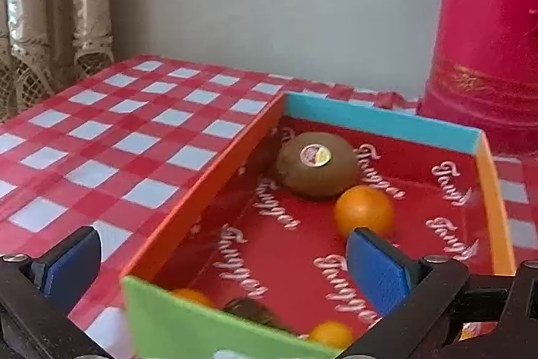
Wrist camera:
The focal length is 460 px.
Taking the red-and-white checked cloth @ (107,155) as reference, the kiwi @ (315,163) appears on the right side in the photo.
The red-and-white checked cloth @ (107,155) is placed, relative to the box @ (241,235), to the left in this shot.
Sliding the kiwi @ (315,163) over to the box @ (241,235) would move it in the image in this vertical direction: down.
